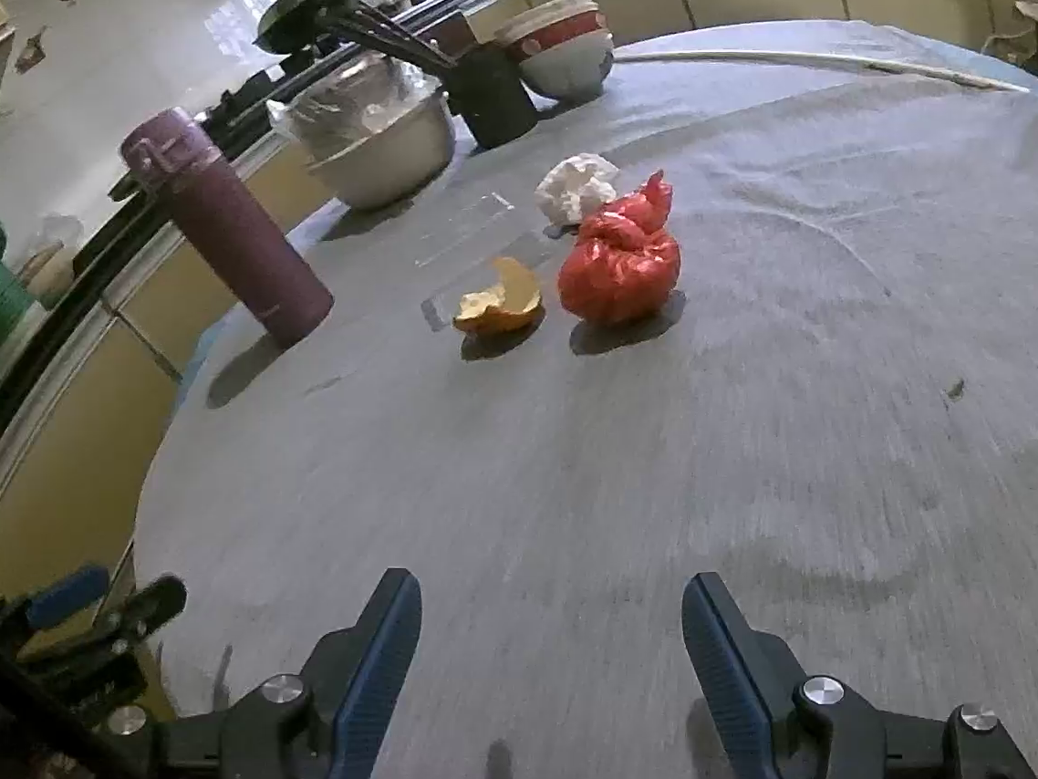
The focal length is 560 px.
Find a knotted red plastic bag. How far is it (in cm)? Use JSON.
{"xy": [620, 268], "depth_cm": 24.5}
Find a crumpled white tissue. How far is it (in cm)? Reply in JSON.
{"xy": [576, 186], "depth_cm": 32.9}
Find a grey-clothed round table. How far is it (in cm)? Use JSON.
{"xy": [812, 382], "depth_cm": 20.2}
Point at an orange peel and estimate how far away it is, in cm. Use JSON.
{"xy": [502, 311], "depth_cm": 28.8}
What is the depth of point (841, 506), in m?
0.168
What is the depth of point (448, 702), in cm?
18.3
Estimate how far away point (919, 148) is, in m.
0.263
